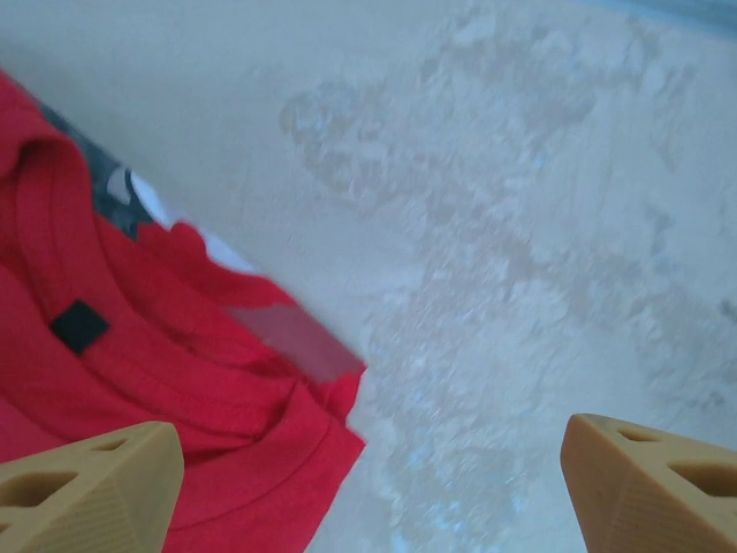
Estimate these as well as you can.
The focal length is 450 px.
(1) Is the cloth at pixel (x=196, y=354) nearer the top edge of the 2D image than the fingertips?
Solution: Yes.
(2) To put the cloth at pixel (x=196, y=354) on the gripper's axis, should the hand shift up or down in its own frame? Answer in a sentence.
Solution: It's down.
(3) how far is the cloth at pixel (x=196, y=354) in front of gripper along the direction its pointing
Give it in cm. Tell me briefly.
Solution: About 7.7 cm.
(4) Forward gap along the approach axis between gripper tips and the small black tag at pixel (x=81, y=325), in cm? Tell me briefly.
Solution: Roughly 6.9 cm.
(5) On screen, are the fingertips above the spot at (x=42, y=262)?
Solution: No.
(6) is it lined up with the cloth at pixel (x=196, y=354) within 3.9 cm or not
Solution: No.
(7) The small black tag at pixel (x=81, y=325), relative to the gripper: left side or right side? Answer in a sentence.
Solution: That's left.
